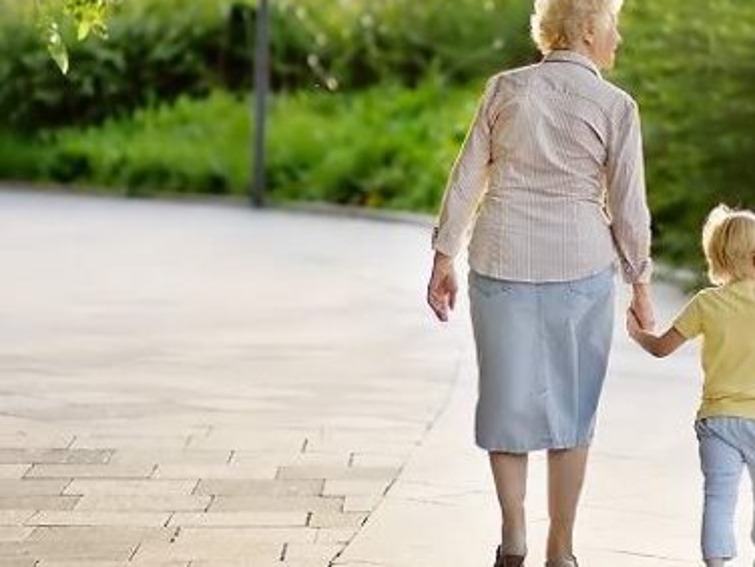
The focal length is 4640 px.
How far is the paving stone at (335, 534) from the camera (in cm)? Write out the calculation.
Edges: (318, 535), (355, 533)
Actual span ≈ 11.8 cm
Span in the image = √((355 − 318)² + (535 − 533)²) = 37 px
Distance = focal length × actual span / span in the image = 4640 × 11.8 / 37 = 1479.8 cm
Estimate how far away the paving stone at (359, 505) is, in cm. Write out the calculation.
Edges: (342, 506), (377, 505)
Actual span ≈ 11.8 cm
Span in the image = √((377 − 342)² + (506 − 505)²) = 35 px
Distance = focal length × actual span / span in the image = 4640 × 11.8 / 35 = 1564.3 cm
